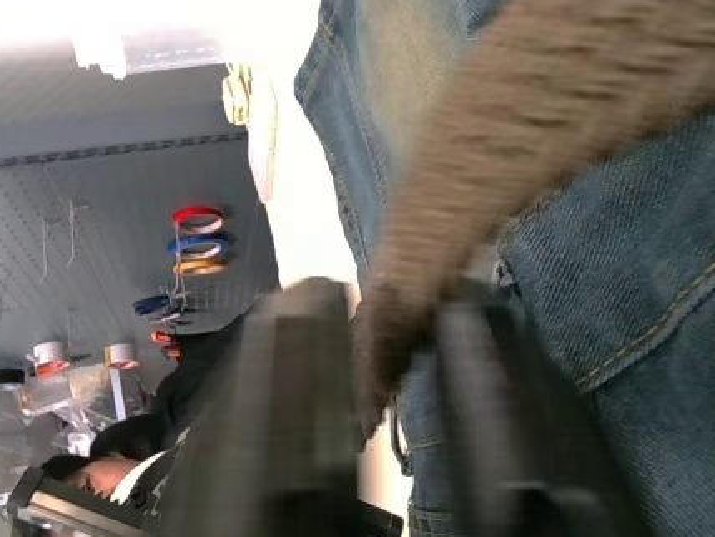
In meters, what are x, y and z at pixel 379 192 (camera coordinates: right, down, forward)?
(0.012, -0.042, 0.355)

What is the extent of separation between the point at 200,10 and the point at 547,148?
2.075ft

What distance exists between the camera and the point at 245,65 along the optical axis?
0.727 metres

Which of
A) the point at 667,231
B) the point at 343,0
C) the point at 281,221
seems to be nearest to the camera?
the point at 667,231

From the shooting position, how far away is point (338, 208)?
1.387 feet

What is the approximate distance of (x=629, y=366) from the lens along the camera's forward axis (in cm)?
15.5

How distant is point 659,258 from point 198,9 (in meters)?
0.588

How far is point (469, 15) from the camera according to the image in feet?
0.623

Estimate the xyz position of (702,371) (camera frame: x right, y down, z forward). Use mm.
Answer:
(70, 21, 132)

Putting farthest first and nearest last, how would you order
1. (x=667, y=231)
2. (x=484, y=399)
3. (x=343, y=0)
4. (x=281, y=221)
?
(x=281, y=221) → (x=343, y=0) → (x=667, y=231) → (x=484, y=399)

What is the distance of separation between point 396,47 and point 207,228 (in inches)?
36.76

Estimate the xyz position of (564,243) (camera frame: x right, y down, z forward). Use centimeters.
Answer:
(5.4, -0.7, 17.1)

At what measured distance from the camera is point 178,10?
2.038 ft

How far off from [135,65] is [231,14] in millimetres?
117

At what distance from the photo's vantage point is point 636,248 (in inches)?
5.84

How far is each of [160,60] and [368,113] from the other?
1.327 ft

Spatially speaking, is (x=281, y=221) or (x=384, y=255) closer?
(x=384, y=255)

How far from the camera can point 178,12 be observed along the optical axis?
62.3cm

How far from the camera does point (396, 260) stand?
0.269 feet

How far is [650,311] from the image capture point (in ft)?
0.473

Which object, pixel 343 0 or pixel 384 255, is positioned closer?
pixel 384 255

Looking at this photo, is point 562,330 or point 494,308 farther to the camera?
point 562,330

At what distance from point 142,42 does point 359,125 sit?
1.239 ft
